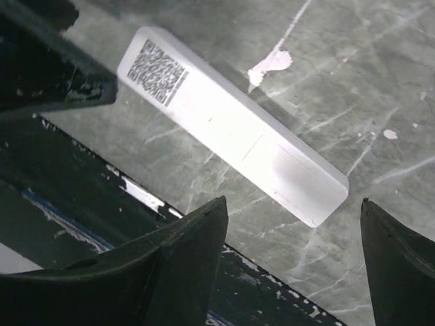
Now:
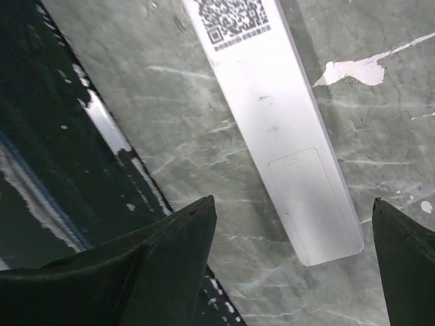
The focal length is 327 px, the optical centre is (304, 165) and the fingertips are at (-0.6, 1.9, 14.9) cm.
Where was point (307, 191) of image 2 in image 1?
[279, 170]
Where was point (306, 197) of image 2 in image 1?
[281, 174]
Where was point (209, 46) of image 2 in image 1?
[161, 106]
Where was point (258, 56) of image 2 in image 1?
[192, 94]
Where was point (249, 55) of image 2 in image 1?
[187, 96]
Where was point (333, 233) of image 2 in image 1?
[319, 192]
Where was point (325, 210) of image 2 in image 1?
[302, 177]
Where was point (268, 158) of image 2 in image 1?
[239, 159]
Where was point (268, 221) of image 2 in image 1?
[279, 210]
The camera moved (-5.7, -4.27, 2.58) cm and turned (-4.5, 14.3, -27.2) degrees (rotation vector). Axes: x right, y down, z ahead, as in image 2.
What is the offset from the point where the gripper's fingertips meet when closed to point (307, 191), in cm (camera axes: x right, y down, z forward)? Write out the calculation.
In image 1: (279, 170)
Lens distortion: small
Corrected for the turn = (279, 170) rotated by (4.5, -14.3, 27.2) degrees = (203, 112)
Disparity in x = 203 - 307 = -104 px
Pixels from centre = 203 - 304 = -101 px
Depth = (focal length * move right - pixels from centre * move ahead) / disparity = (327 * (-5.7) - (-101) * 2.58) / (-104) = (-1863.9 - (-260.58)) / (-104) = -1603.32 / (-104) = 15.4 cm
Right of the camera = (x - centre x) * depth / focal length = (307 - 304) * 15.4 / 327 = 0.1 cm
Down from the camera = (y - centre y) * depth / focal length = (191 - 165) * 15.4 / 327 = 1.2 cm
Offset = (right, down, depth) - fingertips = (0.1, 1.2, 15.4) - (-0.6, 1.9, 14.9) = (0.7, -0.7, 0.5) cm
If I closed now, would that point be between the fingertips? maybe
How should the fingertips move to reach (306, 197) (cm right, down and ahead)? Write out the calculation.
In image 1: (281, 174)
Lens distortion: small
Corrected for the turn = (281, 174) rotated by (4.5, -14.3, 27.2) degrees = (203, 117)
Disparity in x = 203 - 306 = -103 px
Pixels from centre = 203 - 304 = -101 px
Depth = (focal length * move right - pixels from centre * move ahead) / disparity = (327 * (-5.7) - (-101) * 2.58) / (-103) = (-1863.9 - (-260.58)) / (-103) = -1603.32 / (-103) = 15.6 cm
Right of the camera = (x - centre x) * depth / focal length = (306 - 304) * 15.6 / 327 = 0.1 cm
Down from the camera = (y - centre y) * depth / focal length = (197 - 165) * 15.6 / 327 = 1.5 cm
Offset = (right, down, depth) - fingertips = (0.1, 1.5, 15.6) - (-0.6, 1.9, 14.9) = (0.7, -0.4, 0.7) cm
If I closed now, would that point be between the fingertips? maybe
